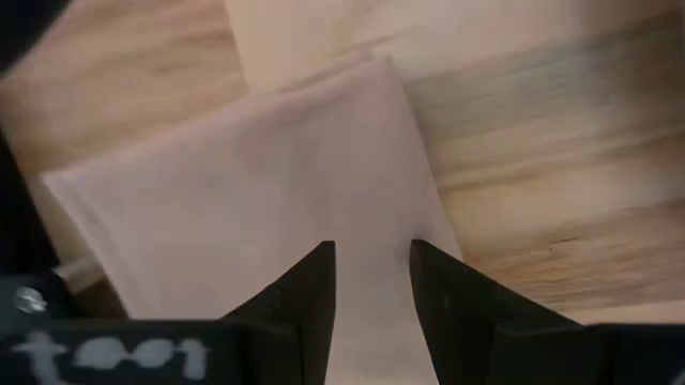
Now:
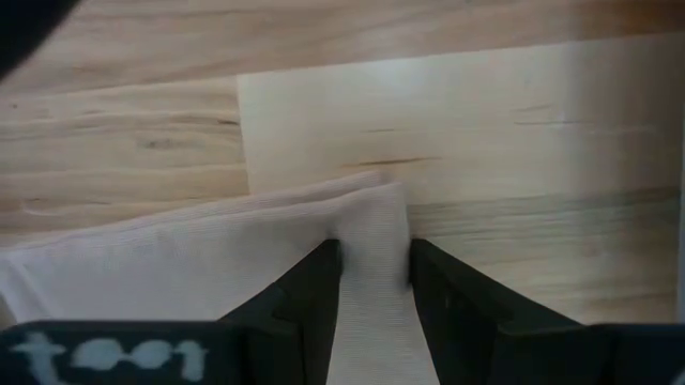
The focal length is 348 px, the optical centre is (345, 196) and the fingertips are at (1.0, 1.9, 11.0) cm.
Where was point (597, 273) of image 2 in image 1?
[609, 120]
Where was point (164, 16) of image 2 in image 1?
out of view
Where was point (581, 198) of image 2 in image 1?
[579, 43]
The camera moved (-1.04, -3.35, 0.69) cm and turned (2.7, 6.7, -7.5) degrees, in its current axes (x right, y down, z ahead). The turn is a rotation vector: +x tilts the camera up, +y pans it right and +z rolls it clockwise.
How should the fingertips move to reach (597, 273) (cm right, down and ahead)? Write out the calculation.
Match in image 1: (609, 120)
Lens distortion: small
Corrected for the turn = (609, 120) rotated by (-2.7, -6.7, 7.5) degrees = (554, 172)
Parallax in y = 172 - 273 = -101 px
Pixels from centre = 172 - 196 = -24 px
Depth = (focal length × move down - pixels from centre × move ahead) / parallax = (348 × (-3.35) - (-24) × 0.69) / (-101) = (-1165.8 - (-16.56)) / (-101) = -1149.24 / (-101) = 11.4 cm
Right of the camera ≈ 8.4 cm
Down from the camera ≈ 2.6 cm
Offset = (right, down, depth) - fingertips = (8.4, 2.6, 11.4) - (1.0, 1.9, 11.0) = (7.4, 0.7, 0.4) cm
Is that point where the fingertips would close? no
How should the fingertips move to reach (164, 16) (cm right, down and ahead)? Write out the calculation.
Match in image 1: out of view, so can't triangulate
Depth by eye ≈ 10.3 cm
Right of the camera = (x - centre x) × depth / focal length = (164 - 345) × 10.3 / 348 = -5.4 cm
Down from the camera = (y - centre y) × depth / focal length = (16 - 196) × 10.3 / 348 = -5.3 cm
Offset = (right, down, depth) - fingertips = (-5.4, -5.3, 10.3) - (1.0, 1.9, 11.0) = (-6.4, -7.2, -0.7) cm
Is that point where the fingertips would close? no
